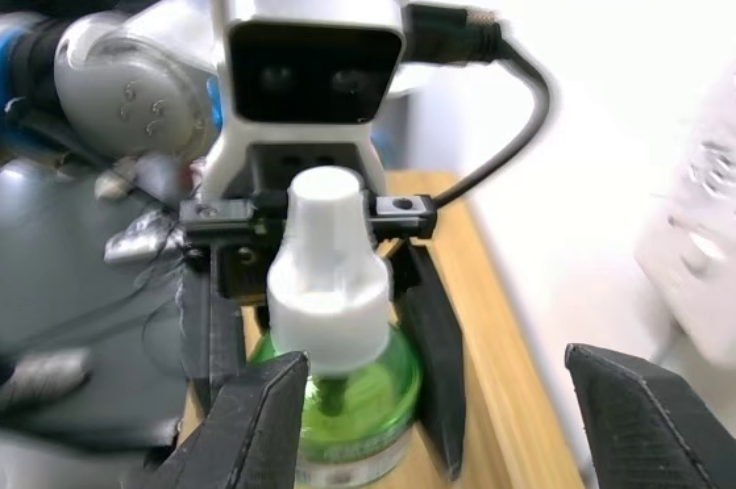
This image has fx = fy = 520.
The real width of the smooth white cap at (x=327, y=276) is roughly 0.027m.
At its longest, the smooth white cap at (x=327, y=276) measures roughly 0.048m.
The picture puts the smooth white cap at (x=327, y=276) at a depth of 0.113m.
